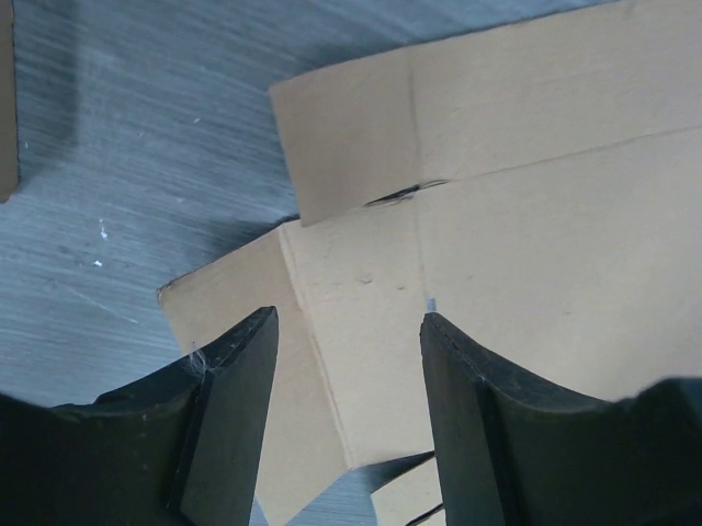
Q1. camera distance: the spot at pixel (336, 408) less than the spot at pixel (636, 191)? (yes/no)
A1. No

Q2. Which is farther away in this picture, the spot at pixel (533, 335) or the spot at pixel (638, 113)?
A2. The spot at pixel (533, 335)

Q3. Give me the range from the camera to the spot at pixel (204, 278).
A3. 200 millimetres

Q4. Seen from the camera, which is farther off, the spot at pixel (236, 80) or the spot at pixel (110, 309)?
A4. The spot at pixel (110, 309)

Q5. distance the spot at pixel (110, 309) and the spot at pixel (638, 113)
A5. 262 millimetres

Q6. Estimate the real-world distance between the spot at pixel (533, 335) and the spot at pixel (236, 80).
A6. 205 millimetres

